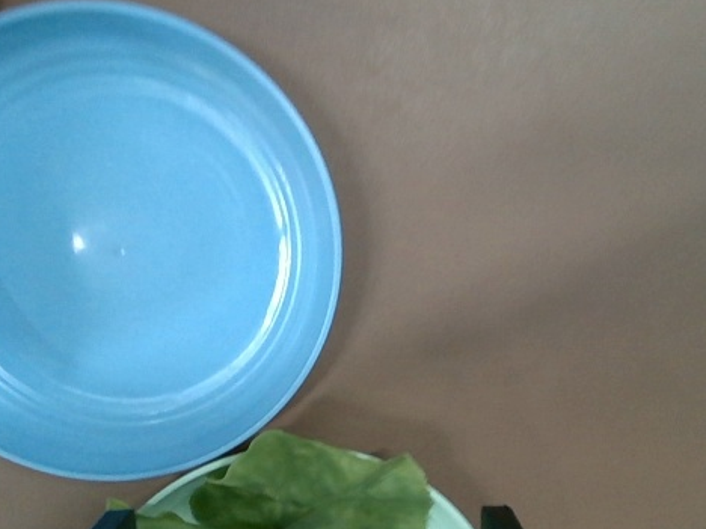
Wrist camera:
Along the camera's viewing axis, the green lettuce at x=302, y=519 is 0.26 m out.
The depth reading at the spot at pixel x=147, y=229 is 0.26 m.
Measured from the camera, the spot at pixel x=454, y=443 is 0.28 m away.
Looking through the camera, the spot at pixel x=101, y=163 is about 0.26 m away.
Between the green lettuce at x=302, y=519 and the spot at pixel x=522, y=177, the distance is 0.19 m.
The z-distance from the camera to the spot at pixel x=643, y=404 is 0.29 m.
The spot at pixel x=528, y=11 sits 0.27 m from the camera.
